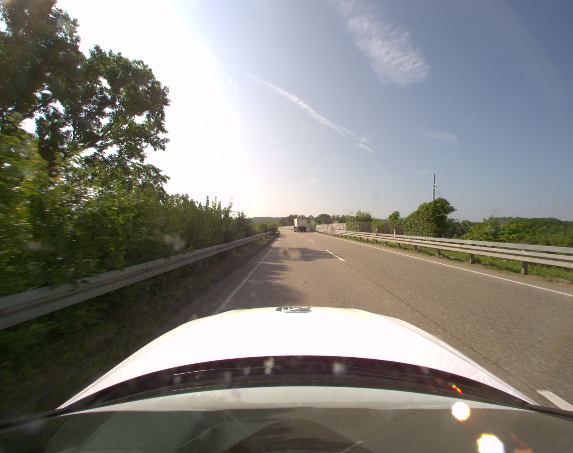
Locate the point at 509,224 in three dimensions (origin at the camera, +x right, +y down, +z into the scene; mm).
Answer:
(12510, -46, 12274)

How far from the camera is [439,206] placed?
1601cm

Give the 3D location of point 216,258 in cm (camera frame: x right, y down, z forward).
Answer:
(-274, 121, 797)

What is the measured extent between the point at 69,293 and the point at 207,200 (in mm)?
5033

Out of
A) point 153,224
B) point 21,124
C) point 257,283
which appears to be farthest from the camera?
point 257,283

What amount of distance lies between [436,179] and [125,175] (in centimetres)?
2804

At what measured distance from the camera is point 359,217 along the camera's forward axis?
3457 centimetres

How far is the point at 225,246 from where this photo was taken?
28.3 ft

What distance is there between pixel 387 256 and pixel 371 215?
2615 centimetres

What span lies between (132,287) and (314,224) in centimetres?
7141

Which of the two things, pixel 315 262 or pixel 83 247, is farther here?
pixel 315 262

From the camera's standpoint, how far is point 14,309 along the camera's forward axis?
2112 millimetres

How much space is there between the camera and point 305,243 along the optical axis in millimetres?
19231

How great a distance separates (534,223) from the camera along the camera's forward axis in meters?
12.1

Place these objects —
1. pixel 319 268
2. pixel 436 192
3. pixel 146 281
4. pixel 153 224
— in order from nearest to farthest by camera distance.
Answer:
pixel 146 281, pixel 153 224, pixel 319 268, pixel 436 192

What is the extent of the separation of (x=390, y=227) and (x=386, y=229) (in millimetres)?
760

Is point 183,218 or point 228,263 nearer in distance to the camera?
point 183,218

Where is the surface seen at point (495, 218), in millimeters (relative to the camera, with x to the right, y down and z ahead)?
(12870, -392, 13447)

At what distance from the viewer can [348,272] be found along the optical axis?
7.15m

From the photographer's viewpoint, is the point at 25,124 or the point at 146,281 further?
the point at 146,281

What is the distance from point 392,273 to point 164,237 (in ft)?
21.1

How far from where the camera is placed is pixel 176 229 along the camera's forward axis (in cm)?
450

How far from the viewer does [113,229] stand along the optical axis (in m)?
3.06
